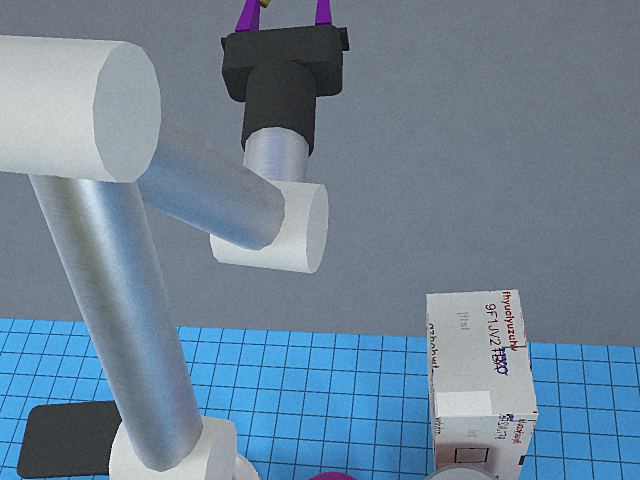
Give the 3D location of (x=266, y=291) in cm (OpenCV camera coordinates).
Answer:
(-12.2, 11.7, 166.5)

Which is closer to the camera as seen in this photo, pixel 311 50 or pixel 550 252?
pixel 311 50

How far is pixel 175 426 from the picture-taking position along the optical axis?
0.47m

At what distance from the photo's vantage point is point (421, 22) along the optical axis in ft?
6.95

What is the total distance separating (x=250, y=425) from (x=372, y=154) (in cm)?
126.3

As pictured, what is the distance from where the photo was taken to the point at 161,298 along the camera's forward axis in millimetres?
414

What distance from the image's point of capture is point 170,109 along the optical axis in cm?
204.5

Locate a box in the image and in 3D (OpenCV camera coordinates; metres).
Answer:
[479, 381], at (0.110, 0.098, 0.506)

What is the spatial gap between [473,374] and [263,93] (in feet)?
0.85

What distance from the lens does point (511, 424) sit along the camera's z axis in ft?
1.65

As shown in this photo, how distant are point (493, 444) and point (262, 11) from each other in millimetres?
1927

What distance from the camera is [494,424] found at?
1.656 feet

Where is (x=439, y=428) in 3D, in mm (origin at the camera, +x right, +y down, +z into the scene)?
(84, 132, 513)

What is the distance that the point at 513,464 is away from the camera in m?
0.57

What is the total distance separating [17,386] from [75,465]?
0.12m

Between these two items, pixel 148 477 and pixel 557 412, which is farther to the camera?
pixel 557 412

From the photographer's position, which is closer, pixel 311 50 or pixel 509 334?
pixel 509 334

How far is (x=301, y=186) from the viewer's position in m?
0.51
